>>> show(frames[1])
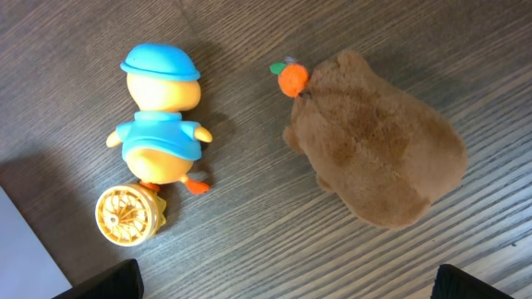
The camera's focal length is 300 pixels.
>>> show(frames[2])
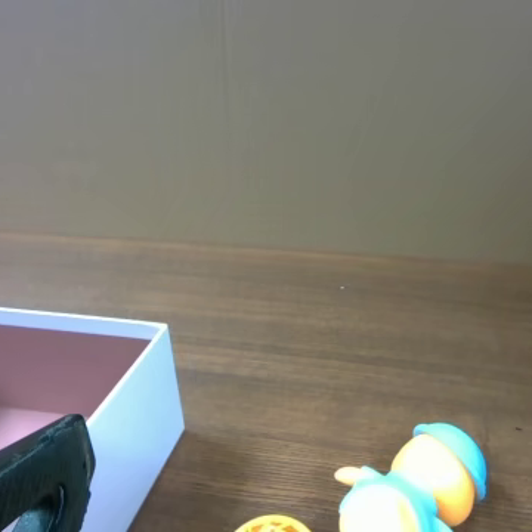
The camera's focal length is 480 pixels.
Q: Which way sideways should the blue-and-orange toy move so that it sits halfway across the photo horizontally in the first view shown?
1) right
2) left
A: 1
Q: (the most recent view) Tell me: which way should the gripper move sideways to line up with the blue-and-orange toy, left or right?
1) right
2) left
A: 1
